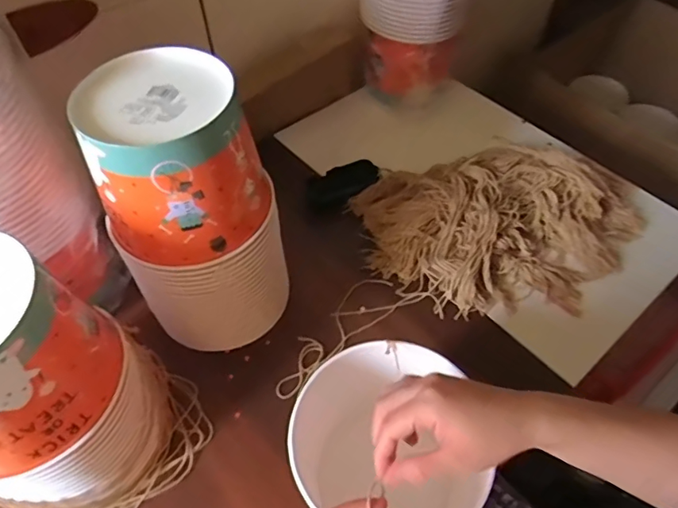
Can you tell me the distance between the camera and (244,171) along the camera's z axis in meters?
0.448

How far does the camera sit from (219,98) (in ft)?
1.353

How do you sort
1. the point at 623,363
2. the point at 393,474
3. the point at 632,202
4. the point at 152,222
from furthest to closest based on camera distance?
the point at 623,363 → the point at 632,202 → the point at 152,222 → the point at 393,474

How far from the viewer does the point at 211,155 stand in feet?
1.343

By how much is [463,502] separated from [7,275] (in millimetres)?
373

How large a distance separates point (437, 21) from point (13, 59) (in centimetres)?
56.3

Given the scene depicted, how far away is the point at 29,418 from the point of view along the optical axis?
1.243 ft

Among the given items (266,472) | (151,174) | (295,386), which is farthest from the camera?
(295,386)

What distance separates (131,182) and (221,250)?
105 millimetres

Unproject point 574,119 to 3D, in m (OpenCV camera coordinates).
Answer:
(0.560, -0.320, 1.203)

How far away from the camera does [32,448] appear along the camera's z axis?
397mm

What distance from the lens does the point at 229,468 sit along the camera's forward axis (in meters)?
0.534

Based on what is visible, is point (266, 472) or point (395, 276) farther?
point (395, 276)

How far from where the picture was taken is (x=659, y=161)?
1.035 meters

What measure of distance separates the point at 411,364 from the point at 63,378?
0.929ft

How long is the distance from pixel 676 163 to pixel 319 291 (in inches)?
32.68

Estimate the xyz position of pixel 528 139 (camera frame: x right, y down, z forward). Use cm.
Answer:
(32.3, -19.6, 86.3)

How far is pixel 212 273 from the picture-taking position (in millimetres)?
493

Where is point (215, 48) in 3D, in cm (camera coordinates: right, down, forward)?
(-17.4, -28.9, 71.6)

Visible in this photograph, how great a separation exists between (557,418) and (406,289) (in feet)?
1.102

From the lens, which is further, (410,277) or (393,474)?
(410,277)

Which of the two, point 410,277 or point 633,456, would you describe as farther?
point 410,277

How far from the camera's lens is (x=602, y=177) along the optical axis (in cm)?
75.0
